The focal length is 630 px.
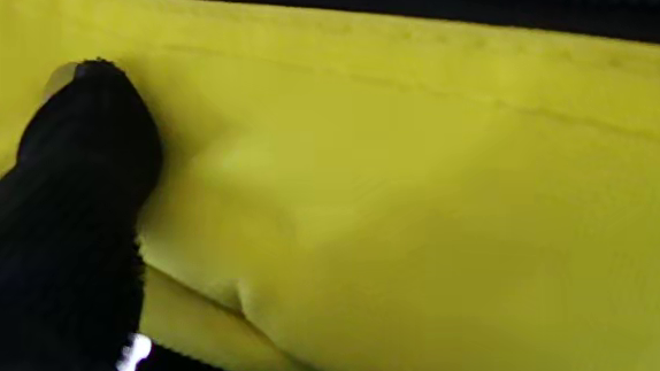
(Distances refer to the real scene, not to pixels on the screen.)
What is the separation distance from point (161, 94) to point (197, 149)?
0.012 metres

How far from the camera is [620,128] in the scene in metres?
0.085

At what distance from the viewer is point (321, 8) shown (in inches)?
3.80

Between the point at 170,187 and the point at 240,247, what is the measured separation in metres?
0.016

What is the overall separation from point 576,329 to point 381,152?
0.108ft

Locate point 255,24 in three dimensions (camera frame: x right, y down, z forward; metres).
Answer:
(-0.012, -0.026, 0.100)

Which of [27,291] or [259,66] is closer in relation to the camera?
[27,291]

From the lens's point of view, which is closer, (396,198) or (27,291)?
(27,291)

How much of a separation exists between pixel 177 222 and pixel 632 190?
2.57 inches

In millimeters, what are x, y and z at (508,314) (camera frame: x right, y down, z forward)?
(23, 17, 91)

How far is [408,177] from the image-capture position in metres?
0.093

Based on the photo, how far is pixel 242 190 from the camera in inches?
4.00

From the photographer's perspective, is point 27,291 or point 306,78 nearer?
point 27,291

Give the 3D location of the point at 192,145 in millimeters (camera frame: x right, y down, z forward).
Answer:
(-23, -7, 104)

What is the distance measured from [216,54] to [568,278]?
0.198 ft

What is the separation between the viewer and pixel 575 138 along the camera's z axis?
8.6 centimetres

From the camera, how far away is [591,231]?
0.086m

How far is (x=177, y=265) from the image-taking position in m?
0.106

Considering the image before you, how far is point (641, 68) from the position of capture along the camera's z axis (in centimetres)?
8.4

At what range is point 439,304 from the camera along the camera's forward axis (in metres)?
0.093

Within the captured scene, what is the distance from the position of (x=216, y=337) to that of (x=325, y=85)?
45mm
